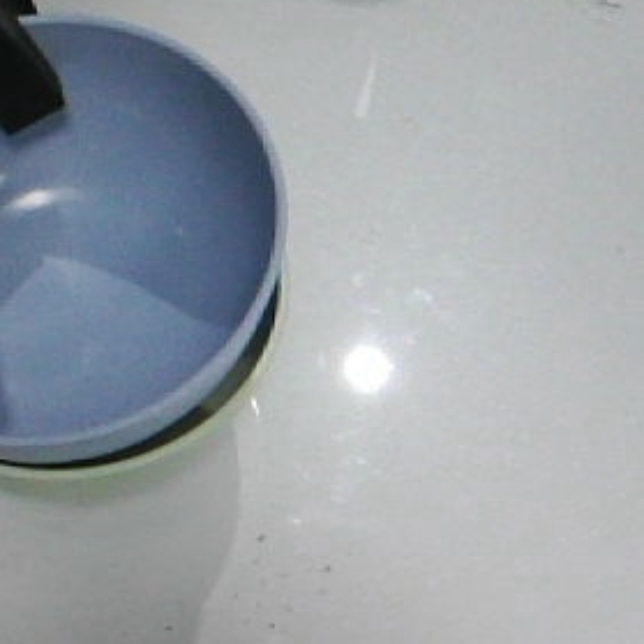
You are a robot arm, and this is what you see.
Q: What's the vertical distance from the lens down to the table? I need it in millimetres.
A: The camera is at 342 mm.
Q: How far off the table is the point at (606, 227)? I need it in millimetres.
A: Its height is 0 mm.
